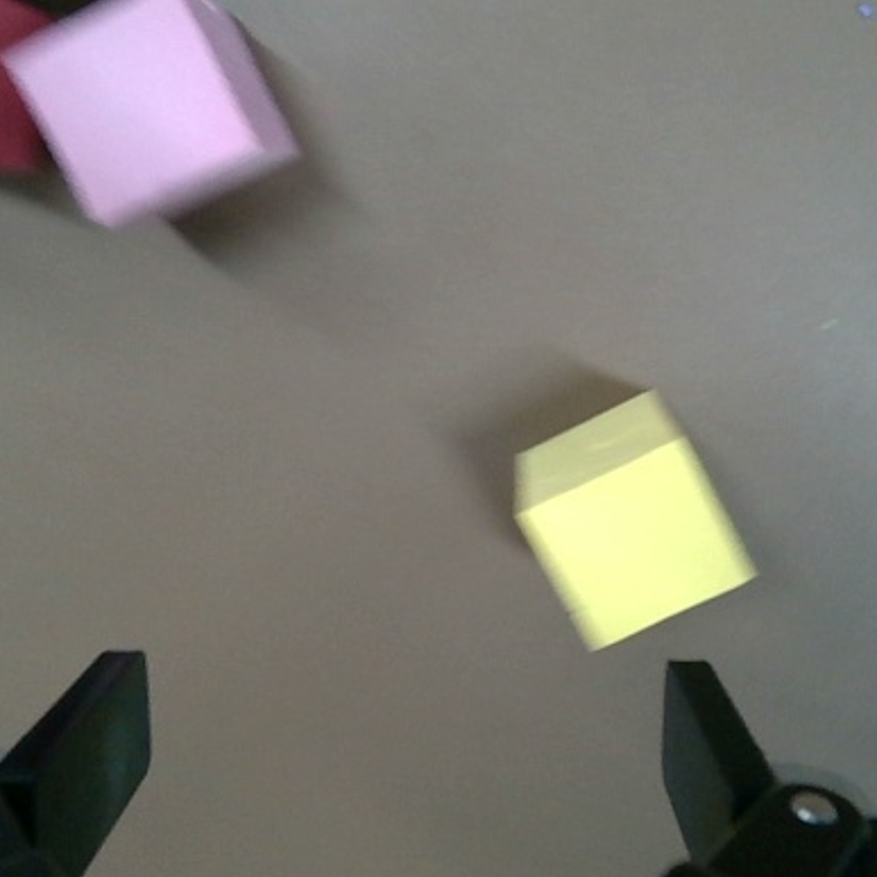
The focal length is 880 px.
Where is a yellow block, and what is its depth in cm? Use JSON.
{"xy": [628, 531], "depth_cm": 30.3}
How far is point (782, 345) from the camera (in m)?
0.351
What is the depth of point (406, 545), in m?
0.377
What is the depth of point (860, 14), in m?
0.321
